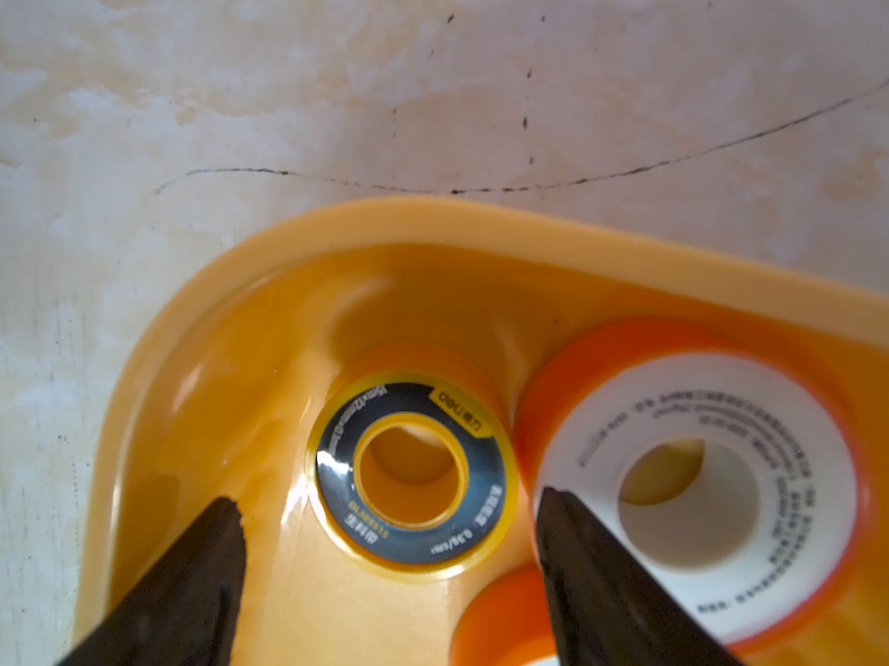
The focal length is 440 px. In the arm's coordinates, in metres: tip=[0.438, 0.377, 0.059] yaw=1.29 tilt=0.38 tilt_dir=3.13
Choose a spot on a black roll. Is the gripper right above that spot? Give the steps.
Black roll: at (411, 477)
Spot straight below the gripper: (402, 476)
Offset right in the image: about 0.002 m
Offset up in the image: about -0.001 m
Image right, in the arm's axes = (cos(yaw), sin(yaw)) = (cos(1.29), sin(1.29)) = (0.277, 0.961)
Image up, in the arm's axes = (-sin(yaw), cos(yaw)) = (-0.961, 0.277)
Move = offset right * image right + offset up * image up = 0.002 * (0.277, 0.961) + (-0.001) * (-0.961, 0.277) = (0.002, 0.002) m
Target = tip + move = (0.438, 0.377) + (0.002, 0.002) = (0.440, 0.379) m
Length of the move = sqrt(0.002^2 + 0.002^2) = 0.003 m
Lined up (within 0.02 m)? 0.003 < 0.02, so yes
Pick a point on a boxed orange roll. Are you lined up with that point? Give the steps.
Boxed orange roll: at (699, 487)
Spot straight below the gripper: (402, 476)
Offset right in the image: about 0.074 m
Offset up in the image: about -0.001 m
Image right, in the arm's axes = (cos(yaw), sin(yaw)) = (cos(1.29), sin(1.29)) = (0.277, 0.961)
Image up, in the arm's axes = (-sin(yaw), cos(yaw)) = (-0.961, 0.277)
Move = offset right * image right + offset up * image up = 0.074 * (0.277, 0.961) + (-0.001) * (-0.961, 0.277) = (0.021, 0.071) m
Target = tip + move = (0.438, 0.377) + (0.021, 0.071) = (0.459, 0.448) m
Length of the move = sqrt(0.021^2 + 0.071^2) = 0.074 m
Lined up (within 0.02 m)? 0.074 >= 0.02, so no
